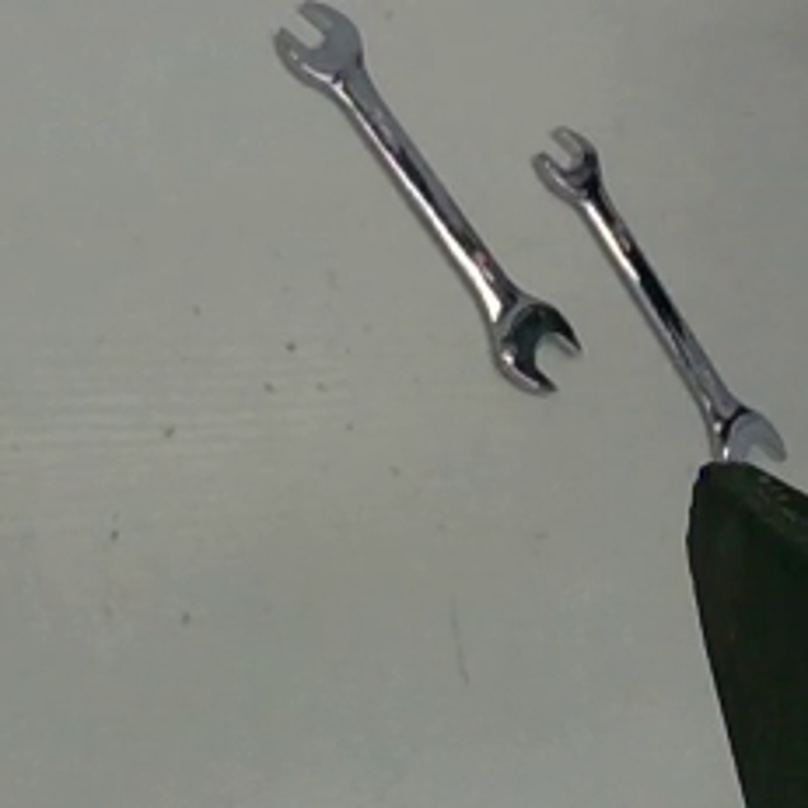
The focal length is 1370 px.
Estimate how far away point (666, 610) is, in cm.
45.7
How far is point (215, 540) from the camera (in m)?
0.40
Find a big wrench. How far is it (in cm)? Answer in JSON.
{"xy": [334, 68], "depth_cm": 45.9}
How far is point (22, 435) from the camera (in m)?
0.39
